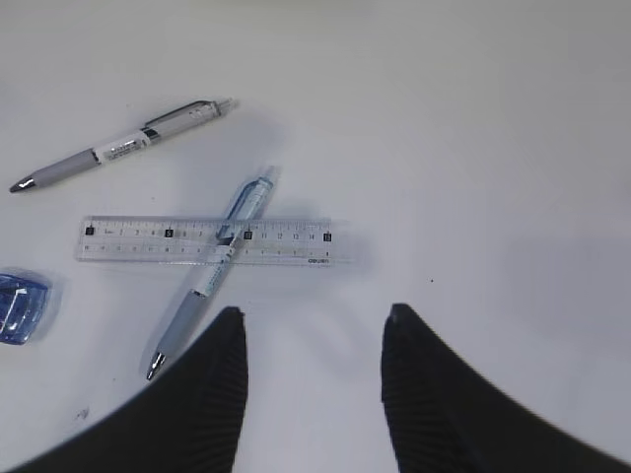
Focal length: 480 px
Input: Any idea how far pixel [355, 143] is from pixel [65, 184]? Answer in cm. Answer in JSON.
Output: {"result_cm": 19.2}
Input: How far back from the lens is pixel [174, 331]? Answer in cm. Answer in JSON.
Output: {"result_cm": 28.6}
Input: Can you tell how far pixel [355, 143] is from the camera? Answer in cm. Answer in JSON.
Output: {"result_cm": 33.7}
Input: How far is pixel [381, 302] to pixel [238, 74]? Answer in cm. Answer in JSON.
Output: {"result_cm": 18.6}
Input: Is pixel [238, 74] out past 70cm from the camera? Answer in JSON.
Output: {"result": false}
